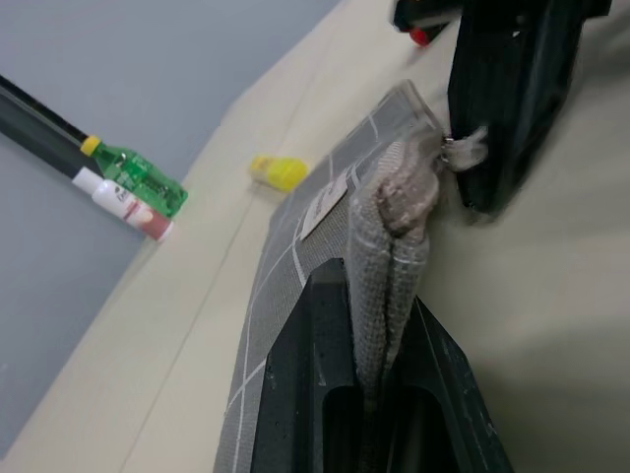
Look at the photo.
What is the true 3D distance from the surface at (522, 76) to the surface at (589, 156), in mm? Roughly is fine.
31 mm
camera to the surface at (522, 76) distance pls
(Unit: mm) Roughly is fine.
108 mm
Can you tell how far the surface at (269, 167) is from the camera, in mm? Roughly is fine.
341 mm
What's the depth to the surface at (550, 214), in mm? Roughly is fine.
111 mm
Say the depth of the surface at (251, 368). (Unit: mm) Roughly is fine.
145 mm
